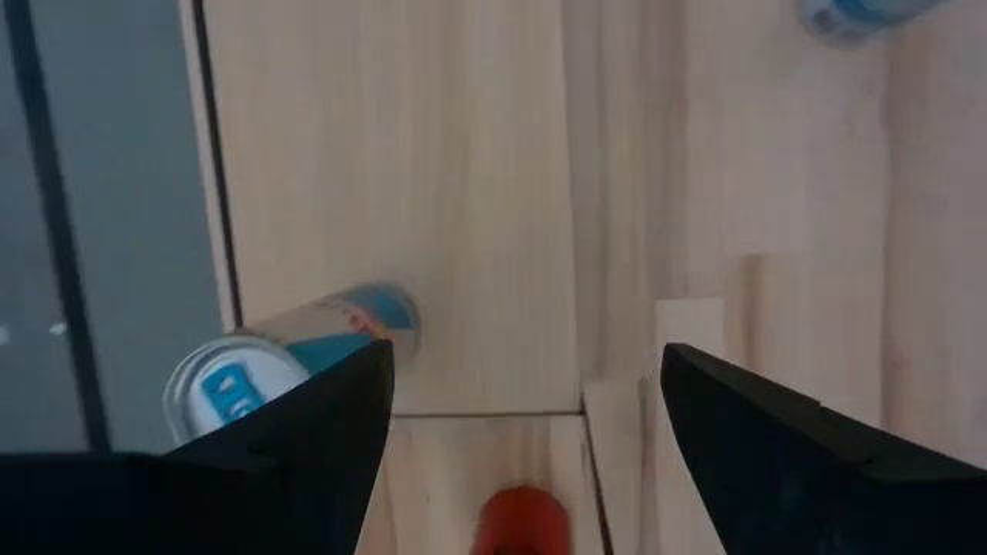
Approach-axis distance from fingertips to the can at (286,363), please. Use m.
0.038m.

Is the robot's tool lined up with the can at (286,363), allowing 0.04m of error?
No.

